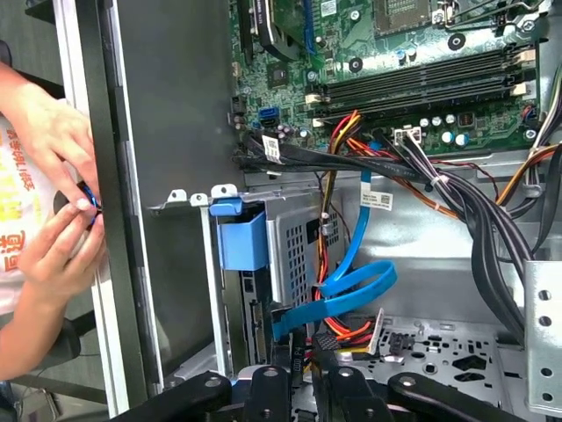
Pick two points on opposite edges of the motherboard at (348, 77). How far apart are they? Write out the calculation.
Actual size ≈ 24.2 cm
Endpoints: (234, 77), (537, 77)
Size in pixels = 537 - 234 = 303 px
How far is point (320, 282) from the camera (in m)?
0.252
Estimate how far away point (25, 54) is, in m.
1.773
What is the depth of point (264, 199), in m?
0.197
